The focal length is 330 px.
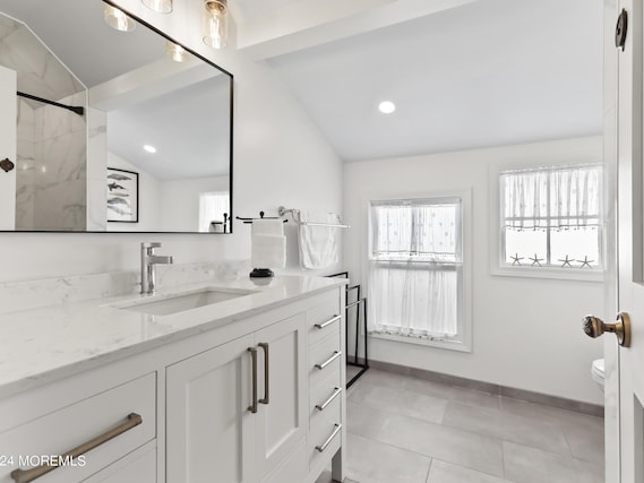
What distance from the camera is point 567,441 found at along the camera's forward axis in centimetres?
193

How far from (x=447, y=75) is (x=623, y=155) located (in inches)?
64.9

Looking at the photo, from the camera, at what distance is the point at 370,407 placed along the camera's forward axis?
2.35 meters

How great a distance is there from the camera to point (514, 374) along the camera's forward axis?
8.01 feet

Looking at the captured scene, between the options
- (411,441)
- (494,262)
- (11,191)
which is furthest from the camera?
(494,262)

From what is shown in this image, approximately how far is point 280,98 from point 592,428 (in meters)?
3.00

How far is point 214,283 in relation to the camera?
5.34 ft

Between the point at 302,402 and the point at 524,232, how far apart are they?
2087mm

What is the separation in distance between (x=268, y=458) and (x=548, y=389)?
2.21m

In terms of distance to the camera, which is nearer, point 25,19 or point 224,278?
point 25,19

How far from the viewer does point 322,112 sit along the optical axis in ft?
8.27

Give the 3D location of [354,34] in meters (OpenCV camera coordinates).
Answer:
(0.18, -1.10, 1.73)

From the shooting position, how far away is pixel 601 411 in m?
2.15

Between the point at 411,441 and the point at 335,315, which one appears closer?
the point at 335,315

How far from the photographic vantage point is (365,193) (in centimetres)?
303

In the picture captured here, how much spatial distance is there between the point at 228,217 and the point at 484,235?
195cm

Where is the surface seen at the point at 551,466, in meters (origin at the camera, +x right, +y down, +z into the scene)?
(1.25, 1.23, 1.73)

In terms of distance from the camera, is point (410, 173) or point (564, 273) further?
point (410, 173)

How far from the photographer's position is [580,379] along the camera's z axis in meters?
2.22

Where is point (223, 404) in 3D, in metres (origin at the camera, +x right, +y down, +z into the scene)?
(-0.28, 0.47, 0.96)

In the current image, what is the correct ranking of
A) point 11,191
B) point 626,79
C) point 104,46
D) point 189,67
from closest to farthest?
1. point 626,79
2. point 11,191
3. point 104,46
4. point 189,67

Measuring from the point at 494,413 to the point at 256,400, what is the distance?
1.99 metres

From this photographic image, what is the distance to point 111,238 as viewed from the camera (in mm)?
1333
